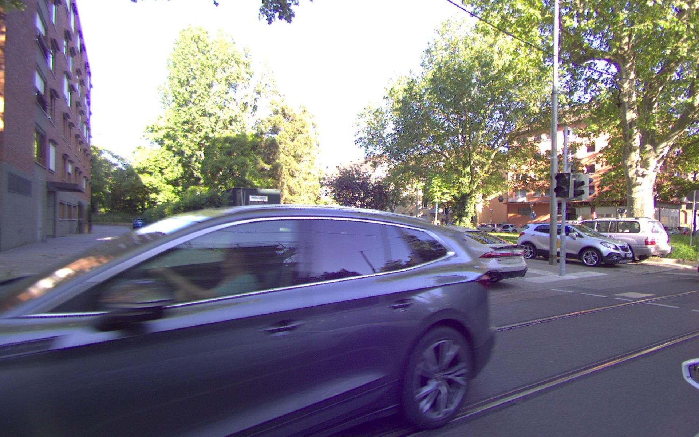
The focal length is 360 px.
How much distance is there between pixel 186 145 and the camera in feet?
173

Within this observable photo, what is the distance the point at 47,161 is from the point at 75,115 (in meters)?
17.0

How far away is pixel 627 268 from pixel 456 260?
12478 millimetres

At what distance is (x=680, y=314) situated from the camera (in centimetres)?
601

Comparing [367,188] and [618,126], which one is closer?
[618,126]

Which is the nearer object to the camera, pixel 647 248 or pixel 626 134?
pixel 647 248

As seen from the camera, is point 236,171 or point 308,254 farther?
point 236,171

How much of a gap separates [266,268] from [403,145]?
131 feet

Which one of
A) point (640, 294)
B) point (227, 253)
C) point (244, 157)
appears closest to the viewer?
point (227, 253)

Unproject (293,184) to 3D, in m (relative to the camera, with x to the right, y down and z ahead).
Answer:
(-6.34, -3.82, 38.45)

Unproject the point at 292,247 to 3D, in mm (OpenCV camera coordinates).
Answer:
(-443, 184, 2639)

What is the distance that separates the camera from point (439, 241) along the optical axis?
3.06 metres

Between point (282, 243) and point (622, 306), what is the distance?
6.82 m

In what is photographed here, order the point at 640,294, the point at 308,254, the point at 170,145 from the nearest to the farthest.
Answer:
the point at 308,254 < the point at 640,294 < the point at 170,145

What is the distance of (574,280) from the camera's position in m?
9.77

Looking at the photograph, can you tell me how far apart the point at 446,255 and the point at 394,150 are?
39.5 meters

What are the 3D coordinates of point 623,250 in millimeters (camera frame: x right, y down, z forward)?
(10197, 1060, 13466)

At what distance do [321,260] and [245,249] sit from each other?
0.71 meters

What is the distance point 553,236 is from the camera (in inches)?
541

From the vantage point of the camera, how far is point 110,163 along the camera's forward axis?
74.9m

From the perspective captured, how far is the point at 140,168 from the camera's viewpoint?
67.8 meters

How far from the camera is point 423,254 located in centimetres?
268

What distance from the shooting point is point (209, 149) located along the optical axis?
41095 mm
